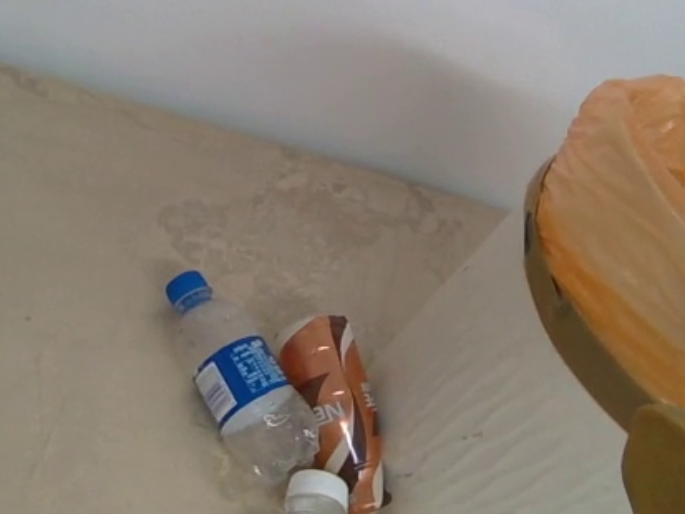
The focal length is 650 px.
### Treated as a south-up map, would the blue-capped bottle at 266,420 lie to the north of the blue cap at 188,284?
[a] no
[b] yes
b

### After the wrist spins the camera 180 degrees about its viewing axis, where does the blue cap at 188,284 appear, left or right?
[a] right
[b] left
a

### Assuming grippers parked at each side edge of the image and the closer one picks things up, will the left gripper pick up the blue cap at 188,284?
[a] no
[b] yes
b

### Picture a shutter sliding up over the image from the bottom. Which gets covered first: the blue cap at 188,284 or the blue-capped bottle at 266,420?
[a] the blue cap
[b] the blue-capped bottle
b

